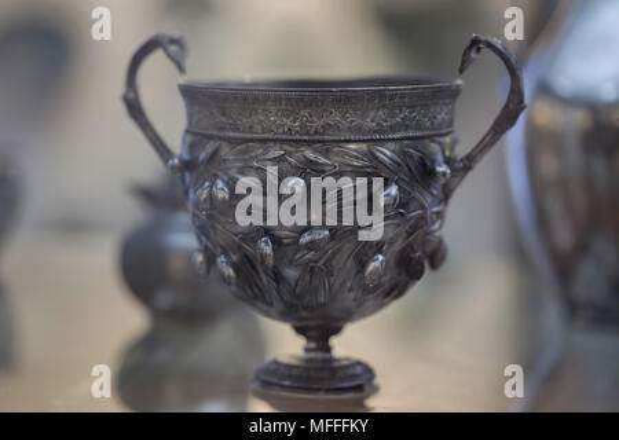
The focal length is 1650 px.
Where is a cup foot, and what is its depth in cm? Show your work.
Location: (315, 377)
Edges: (255, 376), (373, 377)
Size in pixels = sqrt((373 - 255)^2 + (377 - 376)^2) = 118 px
Real size: about 4.9 cm
Distance = focal length * real size / size in pixels = 1650 * 4.9 / 118 = 68.5 cm
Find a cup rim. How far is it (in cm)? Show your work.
Location: (325, 84)
Edges: (179, 84), (460, 84)
Size in pixels = 460 - 179 = 281 px
Real size: about 11.7 cm
Distance = focal length * real size / size in pixels = 1650 * 11.7 / 281 = 68.7 cm
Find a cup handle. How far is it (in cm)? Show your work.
Location: (501, 117)
Edges: (450, 195), (502, 46)
Size in pixels = sqrt((502 - 450)^2 + (195 - 46)^2) = 158 px
Real size: about 6.2 cm
Distance = focal length * real size / size in pixels = 1650 * 6.2 / 158 = 64.7 cm
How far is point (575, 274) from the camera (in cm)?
81.3
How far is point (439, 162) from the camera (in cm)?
64.3
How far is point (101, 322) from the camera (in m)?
0.801
